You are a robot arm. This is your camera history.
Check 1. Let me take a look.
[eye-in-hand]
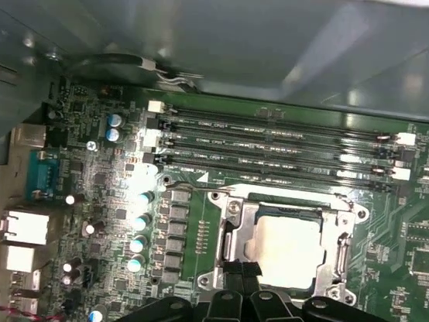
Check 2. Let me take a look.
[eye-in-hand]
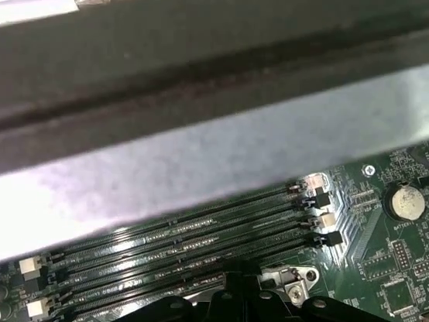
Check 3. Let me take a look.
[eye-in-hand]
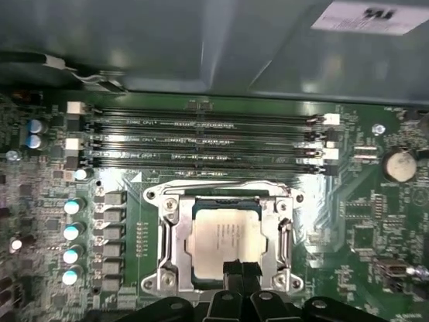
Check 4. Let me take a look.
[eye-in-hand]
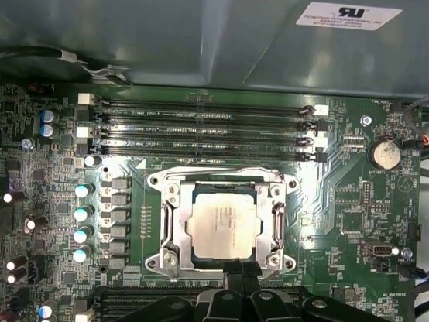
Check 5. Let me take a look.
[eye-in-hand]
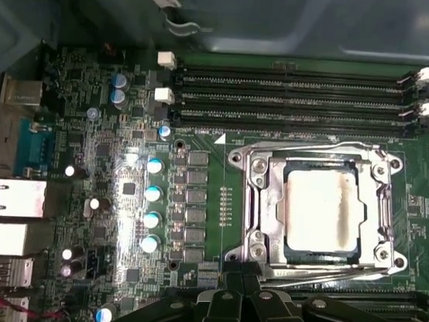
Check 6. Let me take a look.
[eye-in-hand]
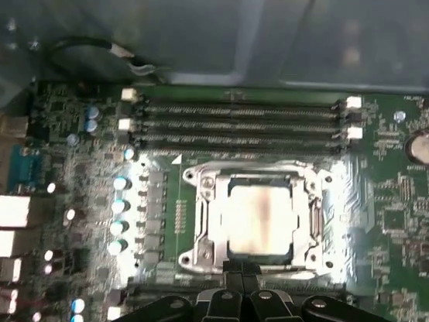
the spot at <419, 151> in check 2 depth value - 18.4 centimeters
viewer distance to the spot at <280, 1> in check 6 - 12.7 centimeters
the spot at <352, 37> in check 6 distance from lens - 15.1 centimeters
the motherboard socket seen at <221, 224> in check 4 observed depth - 20.4 centimeters
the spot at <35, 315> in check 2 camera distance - 14.7 centimeters
